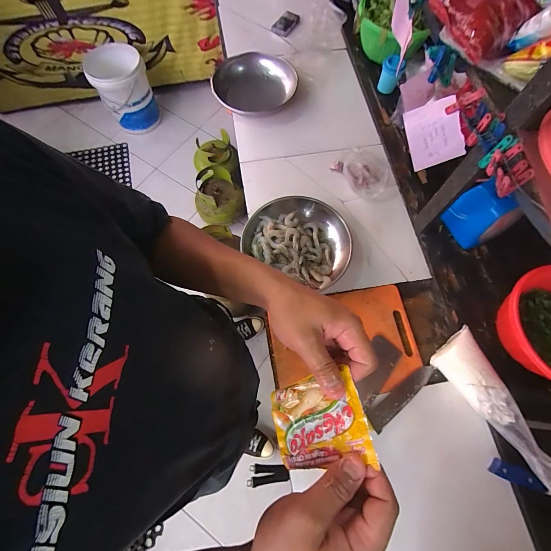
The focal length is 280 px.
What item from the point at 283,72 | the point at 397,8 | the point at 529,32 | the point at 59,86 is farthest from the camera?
the point at 59,86

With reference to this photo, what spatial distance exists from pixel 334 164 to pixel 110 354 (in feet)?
2.404

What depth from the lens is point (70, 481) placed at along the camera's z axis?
0.177 metres

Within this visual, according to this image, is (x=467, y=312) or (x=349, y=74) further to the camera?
(x=349, y=74)

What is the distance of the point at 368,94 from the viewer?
91.4 centimetres

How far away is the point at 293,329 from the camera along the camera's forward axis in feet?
0.858

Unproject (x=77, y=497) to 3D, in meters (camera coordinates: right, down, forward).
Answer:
(-0.124, 0.140, 0.178)

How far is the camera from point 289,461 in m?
0.262

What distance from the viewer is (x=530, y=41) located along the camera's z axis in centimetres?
43.3

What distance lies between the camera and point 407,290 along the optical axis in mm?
671

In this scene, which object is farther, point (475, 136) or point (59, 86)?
point (59, 86)

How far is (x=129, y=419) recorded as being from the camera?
22.7cm

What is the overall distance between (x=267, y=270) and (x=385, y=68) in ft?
2.833

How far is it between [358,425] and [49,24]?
2544 millimetres

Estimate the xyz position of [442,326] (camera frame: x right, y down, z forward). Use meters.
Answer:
(0.383, 0.116, 0.650)

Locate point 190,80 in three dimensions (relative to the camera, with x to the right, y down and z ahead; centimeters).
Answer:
(-62.8, -144.7, 210.2)

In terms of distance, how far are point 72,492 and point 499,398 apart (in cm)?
65.5

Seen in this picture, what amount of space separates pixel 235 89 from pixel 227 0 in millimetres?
497

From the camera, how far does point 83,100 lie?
1.989m

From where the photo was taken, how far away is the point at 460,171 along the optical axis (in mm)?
530

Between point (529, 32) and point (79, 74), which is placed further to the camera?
point (79, 74)

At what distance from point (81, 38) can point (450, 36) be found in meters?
2.215

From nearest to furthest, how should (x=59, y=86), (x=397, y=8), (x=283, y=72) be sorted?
(x=397, y=8)
(x=283, y=72)
(x=59, y=86)
